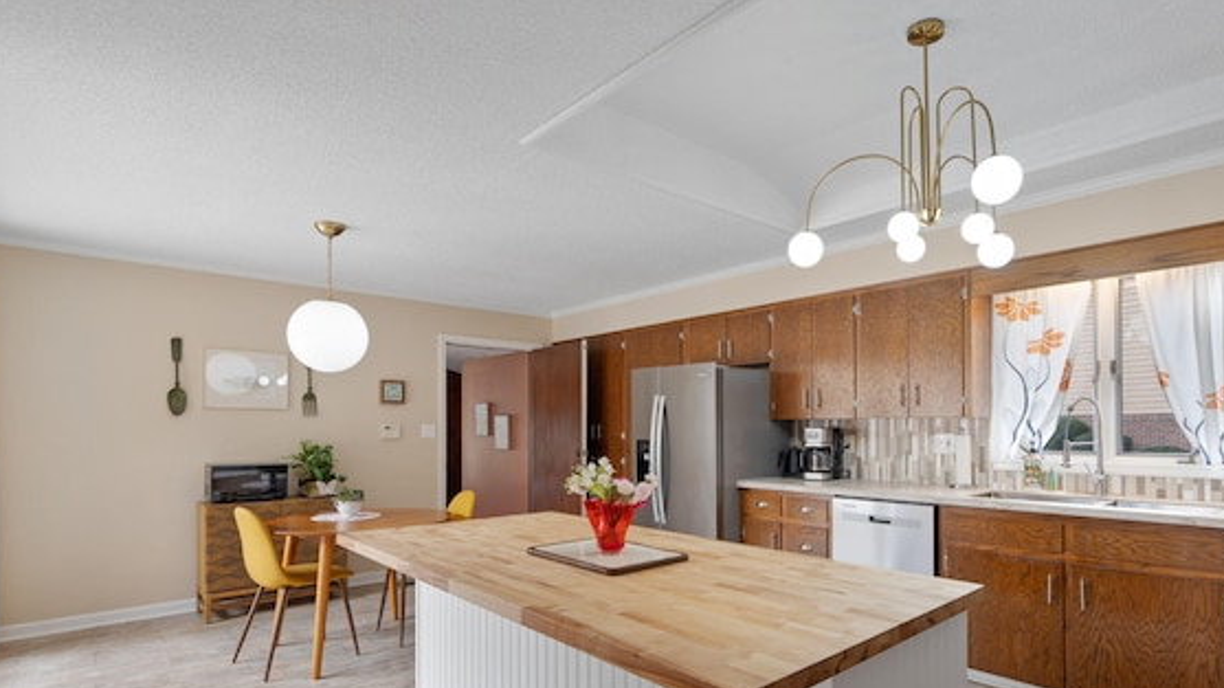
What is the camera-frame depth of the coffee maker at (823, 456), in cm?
410.5
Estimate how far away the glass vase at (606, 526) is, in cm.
190.4
